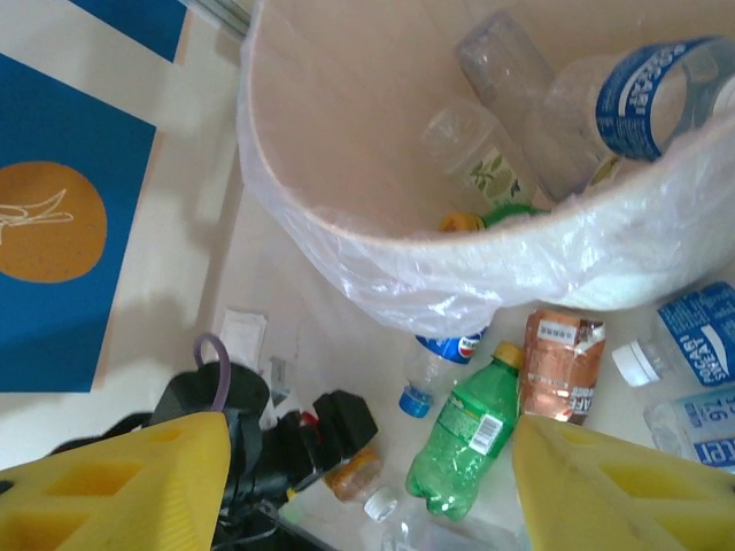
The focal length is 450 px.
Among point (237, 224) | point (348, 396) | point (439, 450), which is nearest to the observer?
point (439, 450)

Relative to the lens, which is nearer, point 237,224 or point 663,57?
point 663,57

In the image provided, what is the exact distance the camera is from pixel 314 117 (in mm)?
273

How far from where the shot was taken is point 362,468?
0.45m

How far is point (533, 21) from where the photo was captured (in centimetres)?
32.1

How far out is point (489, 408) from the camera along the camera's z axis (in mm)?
379

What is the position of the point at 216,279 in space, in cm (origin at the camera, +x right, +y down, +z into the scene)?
(-24.7, 0.7, 74.8)

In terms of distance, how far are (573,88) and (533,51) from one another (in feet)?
0.18

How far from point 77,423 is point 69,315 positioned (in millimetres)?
160

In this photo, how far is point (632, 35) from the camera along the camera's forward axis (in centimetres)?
30.4

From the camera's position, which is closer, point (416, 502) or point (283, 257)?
point (416, 502)

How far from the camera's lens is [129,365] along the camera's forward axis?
693mm

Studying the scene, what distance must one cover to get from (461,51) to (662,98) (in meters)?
0.17

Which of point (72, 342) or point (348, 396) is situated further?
point (72, 342)

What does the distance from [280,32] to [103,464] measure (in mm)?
256

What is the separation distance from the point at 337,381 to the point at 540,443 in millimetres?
478

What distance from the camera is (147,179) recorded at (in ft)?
2.27

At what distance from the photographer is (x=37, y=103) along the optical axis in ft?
1.89

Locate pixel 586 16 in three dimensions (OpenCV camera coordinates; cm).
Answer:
(15.4, -18.1, 31.2)

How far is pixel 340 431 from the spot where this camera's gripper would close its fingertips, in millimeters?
329

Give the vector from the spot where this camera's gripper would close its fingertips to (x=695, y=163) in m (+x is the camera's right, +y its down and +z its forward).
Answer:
(0.083, -0.062, 0.020)

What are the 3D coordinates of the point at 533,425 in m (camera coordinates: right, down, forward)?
(0.032, 0.028, 0.085)

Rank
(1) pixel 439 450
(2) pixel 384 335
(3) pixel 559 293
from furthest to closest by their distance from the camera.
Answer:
1. (2) pixel 384 335
2. (1) pixel 439 450
3. (3) pixel 559 293

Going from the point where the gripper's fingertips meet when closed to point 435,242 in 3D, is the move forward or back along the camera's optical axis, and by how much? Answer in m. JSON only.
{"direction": "forward", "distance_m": 0.060}

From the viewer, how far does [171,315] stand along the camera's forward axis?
2.441 feet

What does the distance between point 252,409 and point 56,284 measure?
1.493 ft

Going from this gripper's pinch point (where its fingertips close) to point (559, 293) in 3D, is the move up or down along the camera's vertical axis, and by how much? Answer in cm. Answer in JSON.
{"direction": "up", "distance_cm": 2.7}
